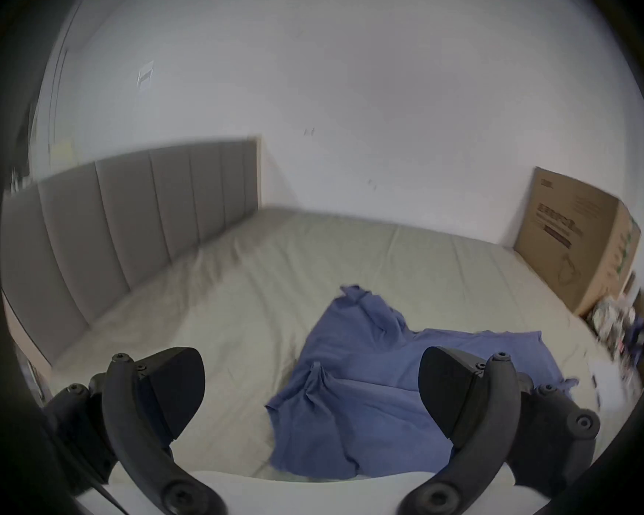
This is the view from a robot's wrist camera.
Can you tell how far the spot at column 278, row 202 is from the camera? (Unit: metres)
1.108 m

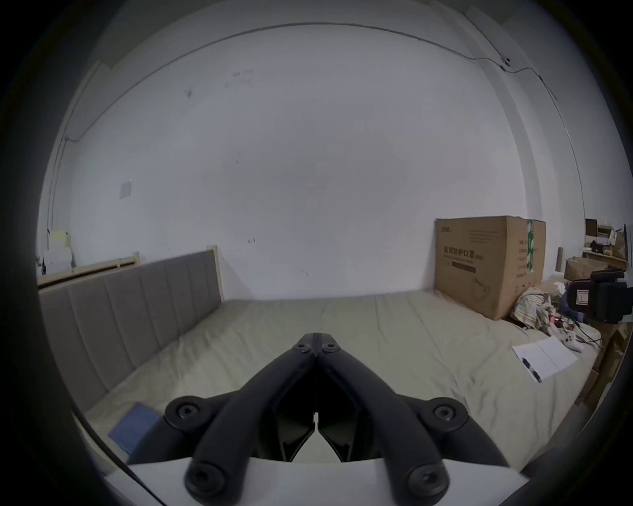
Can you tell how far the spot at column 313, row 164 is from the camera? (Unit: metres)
1.081 m

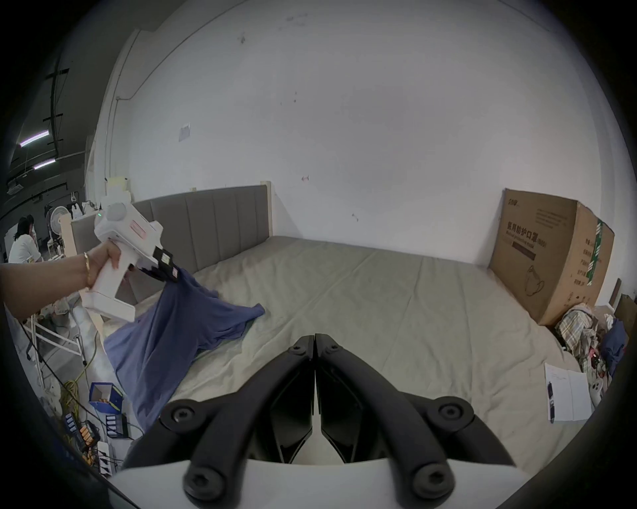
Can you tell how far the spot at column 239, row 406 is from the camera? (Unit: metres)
0.046 m

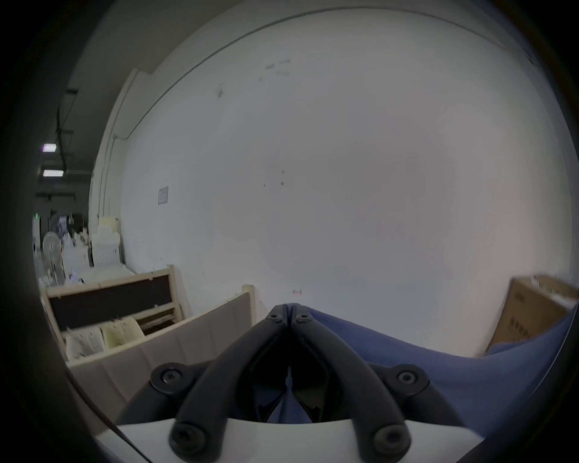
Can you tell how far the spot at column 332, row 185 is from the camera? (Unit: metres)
0.729 m

